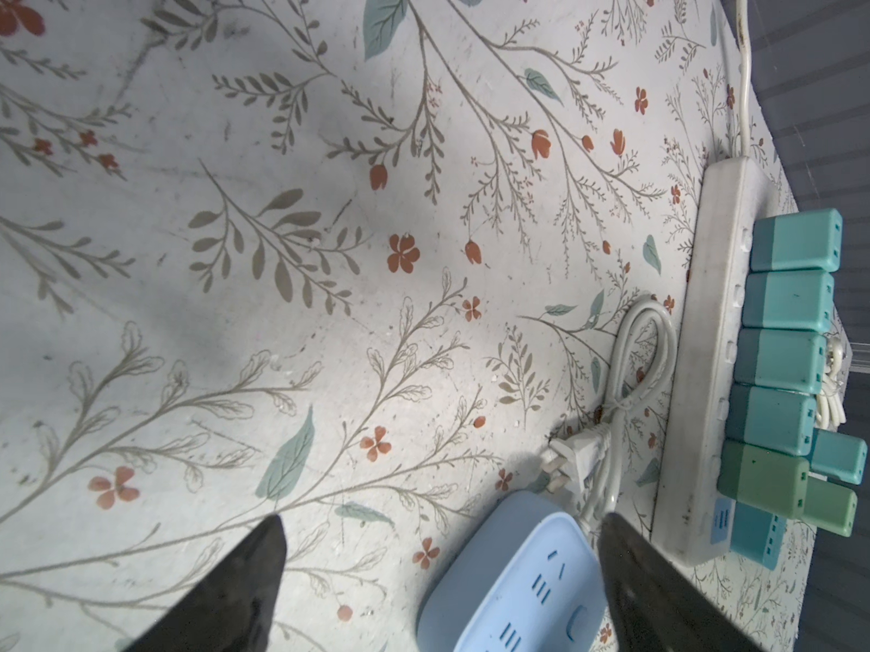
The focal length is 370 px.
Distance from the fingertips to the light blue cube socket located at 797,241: 13.4 inches.
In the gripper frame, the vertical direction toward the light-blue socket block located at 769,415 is down.
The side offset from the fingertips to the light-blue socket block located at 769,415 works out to 9.7 inches to the right.
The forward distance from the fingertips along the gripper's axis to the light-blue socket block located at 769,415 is 5.9 inches.
